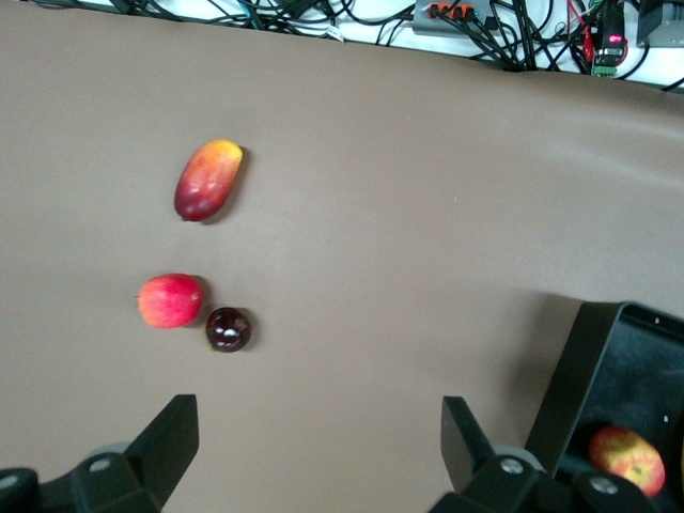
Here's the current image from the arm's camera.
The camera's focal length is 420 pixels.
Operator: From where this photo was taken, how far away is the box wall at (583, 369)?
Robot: 470 millimetres
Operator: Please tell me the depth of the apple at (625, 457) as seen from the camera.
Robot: 474 millimetres
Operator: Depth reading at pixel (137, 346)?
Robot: 600 millimetres
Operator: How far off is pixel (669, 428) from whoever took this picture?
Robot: 529 millimetres
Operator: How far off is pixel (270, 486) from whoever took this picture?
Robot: 583 millimetres
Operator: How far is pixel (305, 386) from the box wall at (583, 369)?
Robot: 349 millimetres
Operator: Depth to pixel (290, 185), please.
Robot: 577 millimetres
